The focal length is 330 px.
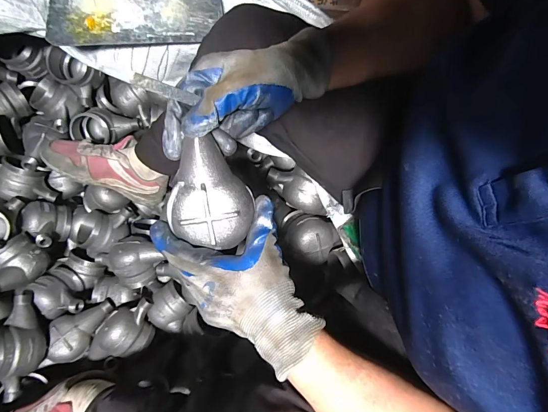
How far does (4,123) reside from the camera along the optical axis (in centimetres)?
64.4

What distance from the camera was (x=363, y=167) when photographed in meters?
0.423

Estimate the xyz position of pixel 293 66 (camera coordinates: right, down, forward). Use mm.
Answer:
(17, -124, 296)

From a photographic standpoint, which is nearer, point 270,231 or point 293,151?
point 270,231

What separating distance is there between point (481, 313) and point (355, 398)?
130mm

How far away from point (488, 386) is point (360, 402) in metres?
0.107

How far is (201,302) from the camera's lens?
0.969 feet

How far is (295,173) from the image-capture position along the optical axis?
552 millimetres

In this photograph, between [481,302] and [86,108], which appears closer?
[481,302]

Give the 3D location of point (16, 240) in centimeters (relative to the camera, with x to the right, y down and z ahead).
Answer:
(-47.3, 6.4, 59.0)

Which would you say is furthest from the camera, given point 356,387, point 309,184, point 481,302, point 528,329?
point 309,184

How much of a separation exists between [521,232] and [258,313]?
7.59 inches

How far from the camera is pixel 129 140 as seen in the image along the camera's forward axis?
0.626 m

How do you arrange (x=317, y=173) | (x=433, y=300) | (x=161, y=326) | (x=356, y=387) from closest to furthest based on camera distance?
(x=433, y=300)
(x=356, y=387)
(x=317, y=173)
(x=161, y=326)

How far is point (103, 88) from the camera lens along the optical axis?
0.680 meters

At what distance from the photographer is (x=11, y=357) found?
0.495m

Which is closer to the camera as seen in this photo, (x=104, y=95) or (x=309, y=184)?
(x=309, y=184)

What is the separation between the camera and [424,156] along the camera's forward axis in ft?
0.799

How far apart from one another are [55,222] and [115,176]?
0.544 feet

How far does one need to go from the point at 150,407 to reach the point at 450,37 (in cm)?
47.4

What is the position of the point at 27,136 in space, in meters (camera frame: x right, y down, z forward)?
(-0.471, -0.131, 0.615)

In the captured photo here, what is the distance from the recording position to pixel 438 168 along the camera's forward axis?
0.774 ft

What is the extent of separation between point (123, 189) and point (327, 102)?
0.455 m
